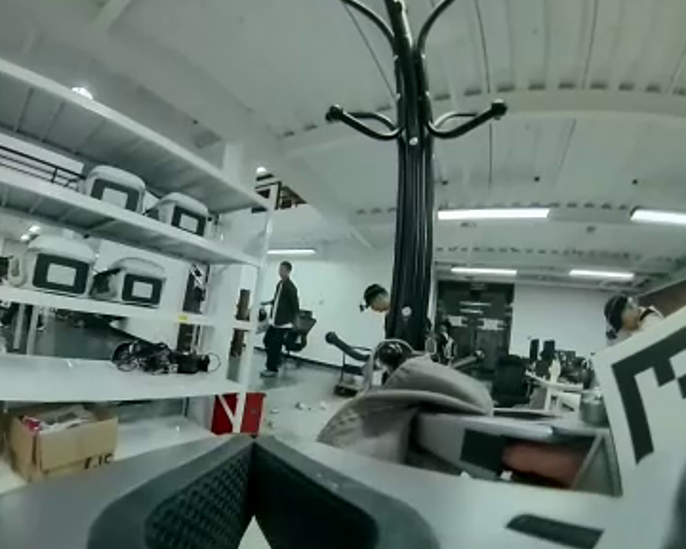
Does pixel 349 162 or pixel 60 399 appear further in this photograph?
pixel 349 162

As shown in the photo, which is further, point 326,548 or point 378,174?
point 378,174

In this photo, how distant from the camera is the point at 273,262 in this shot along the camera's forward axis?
17.947ft

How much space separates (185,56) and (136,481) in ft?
8.286

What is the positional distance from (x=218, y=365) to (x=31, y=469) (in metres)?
1.395

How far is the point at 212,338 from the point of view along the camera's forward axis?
1.959 meters

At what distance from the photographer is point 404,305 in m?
0.379

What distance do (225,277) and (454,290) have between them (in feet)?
16.114

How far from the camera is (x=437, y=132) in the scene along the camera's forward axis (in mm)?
418

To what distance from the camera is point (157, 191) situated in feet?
5.526

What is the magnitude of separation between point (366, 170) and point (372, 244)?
2.024 m

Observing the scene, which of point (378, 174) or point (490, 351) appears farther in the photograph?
point (490, 351)

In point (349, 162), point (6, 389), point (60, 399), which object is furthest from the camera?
point (349, 162)

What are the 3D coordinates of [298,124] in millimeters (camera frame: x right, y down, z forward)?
(-352, -1417, 2573)

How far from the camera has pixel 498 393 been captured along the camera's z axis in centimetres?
441.3

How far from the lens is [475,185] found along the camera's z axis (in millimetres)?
3390

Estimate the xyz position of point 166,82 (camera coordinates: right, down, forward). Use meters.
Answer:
(-1.188, -1.491, 1.662)

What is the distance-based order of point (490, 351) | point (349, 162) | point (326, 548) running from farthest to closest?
point (490, 351)
point (349, 162)
point (326, 548)

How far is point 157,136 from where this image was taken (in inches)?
44.03

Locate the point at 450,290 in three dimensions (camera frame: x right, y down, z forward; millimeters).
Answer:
(2132, 298, 5877)

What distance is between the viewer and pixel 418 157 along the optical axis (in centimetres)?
41.7

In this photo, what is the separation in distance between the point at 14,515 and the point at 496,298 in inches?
249.25

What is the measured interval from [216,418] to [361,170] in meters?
2.928
